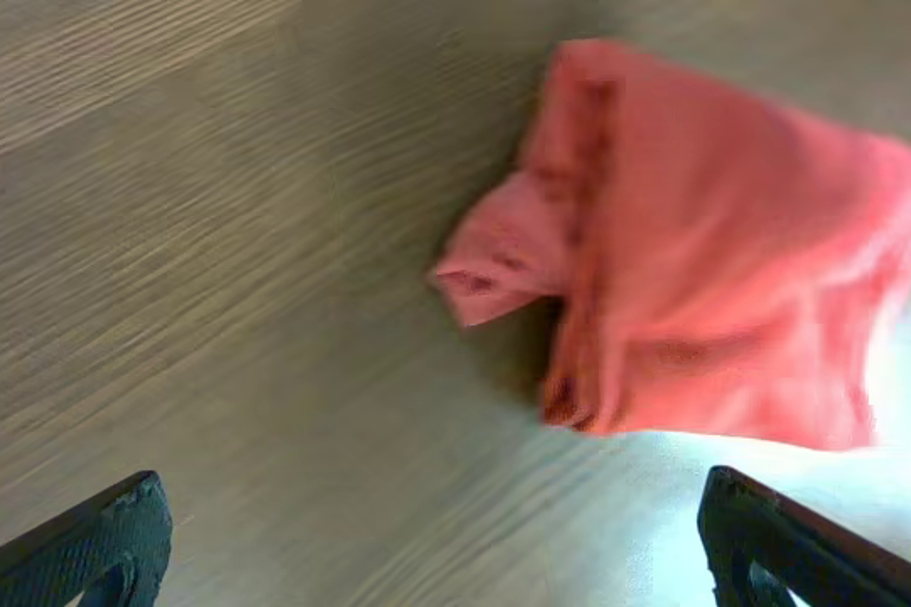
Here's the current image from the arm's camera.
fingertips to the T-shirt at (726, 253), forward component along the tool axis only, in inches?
~6.9 in
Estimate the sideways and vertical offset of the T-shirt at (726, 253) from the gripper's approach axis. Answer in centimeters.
13.7 cm to the right / 2.1 cm down
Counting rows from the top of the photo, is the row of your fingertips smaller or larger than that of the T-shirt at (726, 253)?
larger
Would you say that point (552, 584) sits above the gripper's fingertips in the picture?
no
